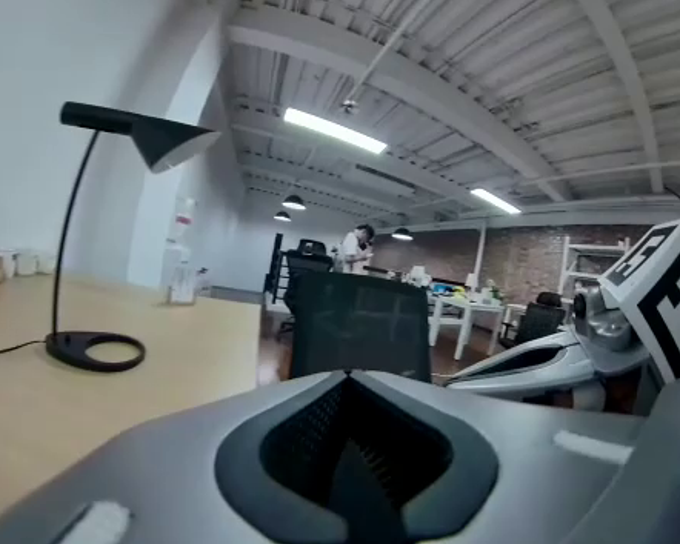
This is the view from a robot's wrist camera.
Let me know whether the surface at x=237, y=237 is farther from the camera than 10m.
no

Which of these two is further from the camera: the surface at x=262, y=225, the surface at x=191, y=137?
the surface at x=262, y=225

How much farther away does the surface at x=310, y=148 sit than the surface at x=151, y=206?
2.76m

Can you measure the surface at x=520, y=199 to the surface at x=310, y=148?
4.33m

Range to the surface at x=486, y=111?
2.05m

